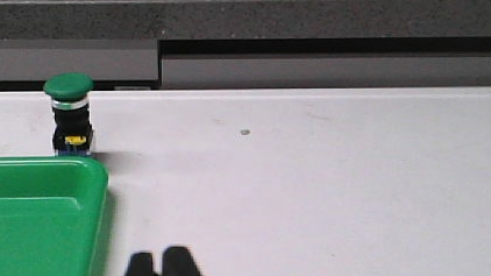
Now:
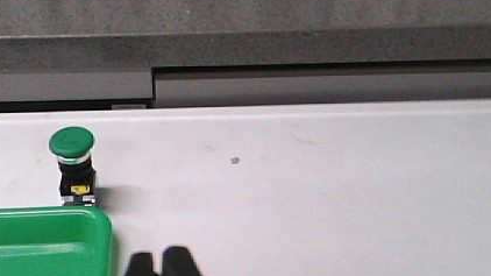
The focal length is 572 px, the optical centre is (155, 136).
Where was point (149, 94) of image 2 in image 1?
[154, 76]
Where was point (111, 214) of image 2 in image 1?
[108, 171]
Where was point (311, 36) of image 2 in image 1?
[326, 7]
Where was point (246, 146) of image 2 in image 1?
[257, 120]
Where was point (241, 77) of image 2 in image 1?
[252, 56]
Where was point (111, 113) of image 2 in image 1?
[113, 93]
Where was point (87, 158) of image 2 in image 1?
[84, 106]
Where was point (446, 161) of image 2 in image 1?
[477, 135]
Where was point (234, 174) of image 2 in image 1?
[244, 143]
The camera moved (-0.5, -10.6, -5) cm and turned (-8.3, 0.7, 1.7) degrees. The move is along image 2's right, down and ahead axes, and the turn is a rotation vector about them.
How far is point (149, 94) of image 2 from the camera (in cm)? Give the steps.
Match in image 1: (154, 76)
Lens distortion: small
Without the rotation = (154, 76) rotated by (8.3, -0.7, -1.7) degrees = (144, -10)
Shift in y = -10 − 94 = -104 px
Pixels from centre = -10 − 136 = -146 px
Depth = (focal length × move down − pixels from centre × move ahead) / shift = (572 × (-10.6) − (-146) × (-5)) / (-104) = (-6063.2 − 730) / (-104) = -6793.2 / (-104) = 65.3 cm
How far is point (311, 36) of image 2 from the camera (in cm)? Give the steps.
Match in image 1: (326, 7)
Lens distortion: small
Without the rotation = (326, 7) rotated by (8.3, -0.7, -1.7) degrees = (321, -88)
Shift in y = -88 − 36 = -124 px
Pixels from centre = -88 − 136 = -224 px
Depth = (focal length × move down − pixels from centre × move ahead) / shift = (572 × (-10.6) − (-224) × (-5)) / (-124) = (-6063.2 − 1120) / (-124) = -7183.2 / (-124) = 57.9 cm
